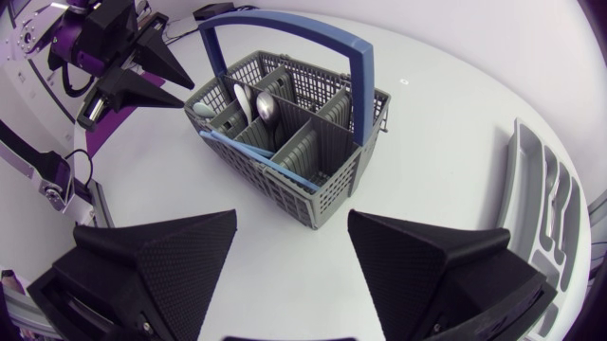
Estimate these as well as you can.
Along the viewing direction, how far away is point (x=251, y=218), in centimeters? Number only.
28.4
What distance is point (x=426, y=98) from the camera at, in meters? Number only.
0.366
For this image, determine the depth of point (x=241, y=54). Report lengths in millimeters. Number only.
550
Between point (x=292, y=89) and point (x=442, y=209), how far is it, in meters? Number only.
0.287
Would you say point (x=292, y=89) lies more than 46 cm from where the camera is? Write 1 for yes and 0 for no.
0
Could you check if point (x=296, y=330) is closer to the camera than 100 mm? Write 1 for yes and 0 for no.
0
